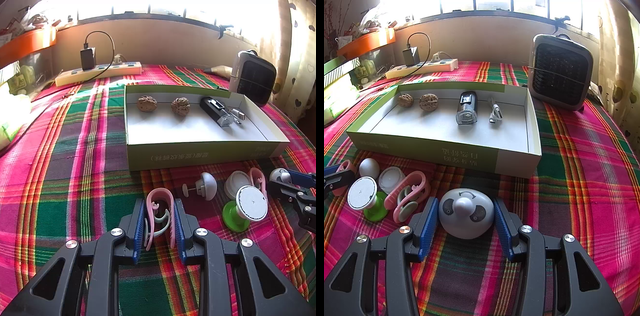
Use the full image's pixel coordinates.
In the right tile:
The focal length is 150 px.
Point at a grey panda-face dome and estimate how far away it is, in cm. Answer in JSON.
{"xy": [466, 214], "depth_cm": 10.2}
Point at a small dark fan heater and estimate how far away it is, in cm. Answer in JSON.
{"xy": [560, 72], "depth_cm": 17.4}
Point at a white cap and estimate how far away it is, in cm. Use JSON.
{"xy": [391, 178], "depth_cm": 13.1}
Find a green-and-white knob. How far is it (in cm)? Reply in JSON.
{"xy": [365, 197], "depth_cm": 10.3}
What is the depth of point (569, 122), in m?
0.20
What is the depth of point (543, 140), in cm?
17.3
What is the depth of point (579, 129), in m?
0.19
